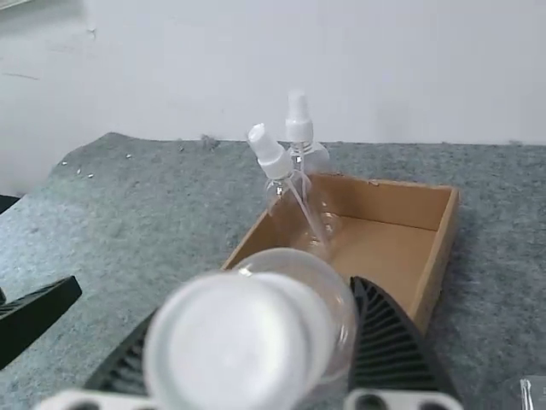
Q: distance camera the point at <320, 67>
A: Estimated at 0.517 m.
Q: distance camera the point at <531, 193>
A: Estimated at 0.392 m.
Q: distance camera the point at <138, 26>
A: Estimated at 0.577 m.
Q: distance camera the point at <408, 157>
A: Estimated at 0.493 m.
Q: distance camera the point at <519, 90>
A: Estimated at 0.442 m.
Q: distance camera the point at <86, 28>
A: Estimated at 0.618 m.
